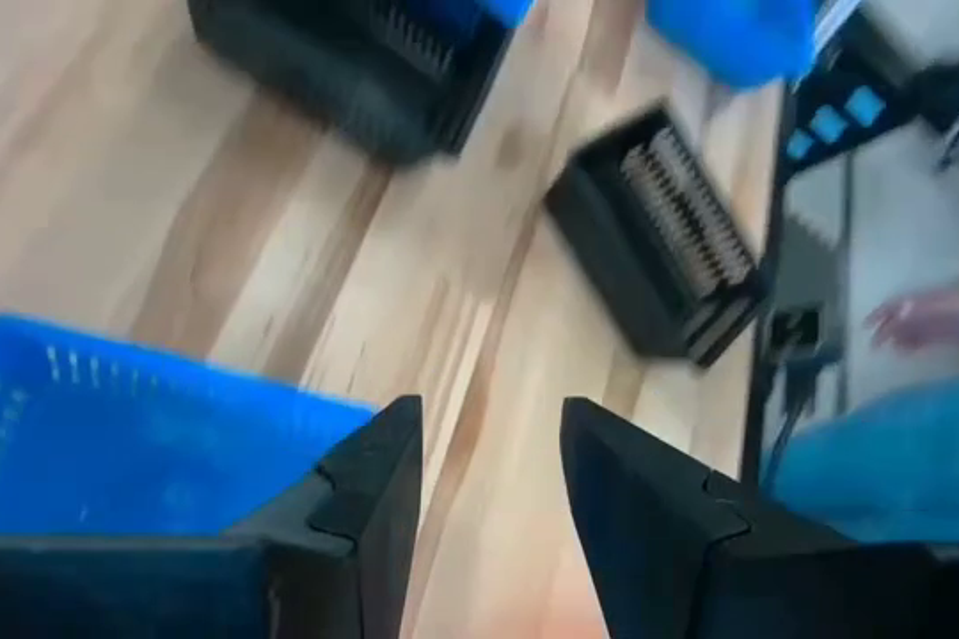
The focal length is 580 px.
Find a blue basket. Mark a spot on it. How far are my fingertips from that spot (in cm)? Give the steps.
Where the fingertips would meet: pixel (503, 425), depth ≈ 11.0 cm
Blue basket: pixel (748, 36), depth ≈ 48.3 cm
Ahead = object depth − fingertip depth = 48.3 − 11.0 = 37.3 cm
Right of the fingertips ≈ 24.3 cm
Down from the fingertips ≈ -26.4 cm
Distance = √(ahead² + right² + down²) = √(37.3² + 24.3² + (-26.4)²) = 51.8 cm
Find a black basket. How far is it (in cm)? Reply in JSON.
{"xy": [645, 220], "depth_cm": 42.9}
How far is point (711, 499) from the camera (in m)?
0.07
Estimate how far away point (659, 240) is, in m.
0.43
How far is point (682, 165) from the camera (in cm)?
39.8
